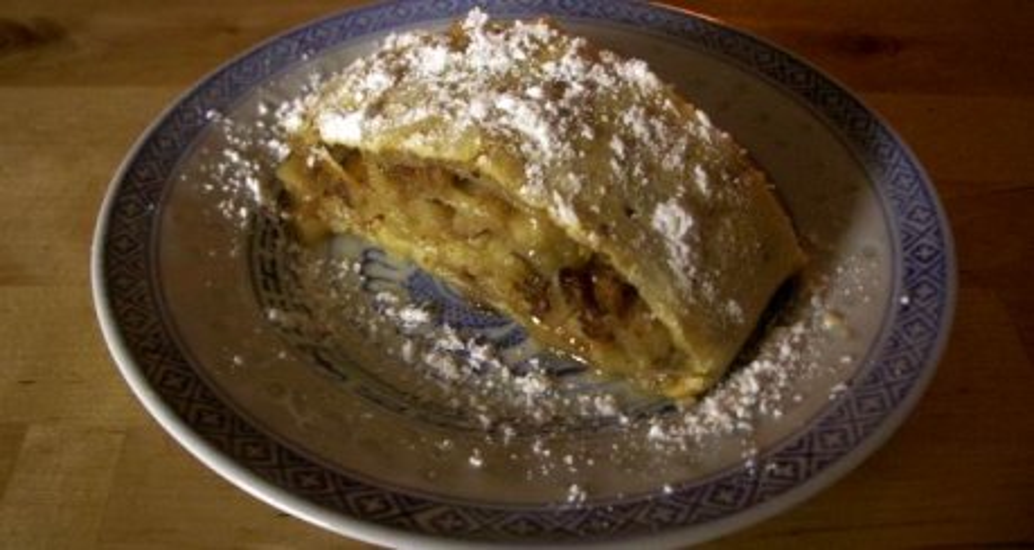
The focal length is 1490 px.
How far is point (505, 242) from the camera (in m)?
0.345
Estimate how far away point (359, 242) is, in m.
0.380
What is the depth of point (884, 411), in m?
0.304
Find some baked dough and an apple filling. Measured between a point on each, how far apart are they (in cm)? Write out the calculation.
Baked dough: pixel (550, 192), depth: about 32.4 cm
Apple filling: pixel (483, 251), depth: about 35.2 cm
Gap in the image plane: about 2.0 cm
Depth gap = 35.2 - 32.4 = 2.8 cm
Total distance = sqrt(gap in the image plane^2 + depth gap^2) = sqrt(2.0^2 + 2.8^2) = 3.4 cm
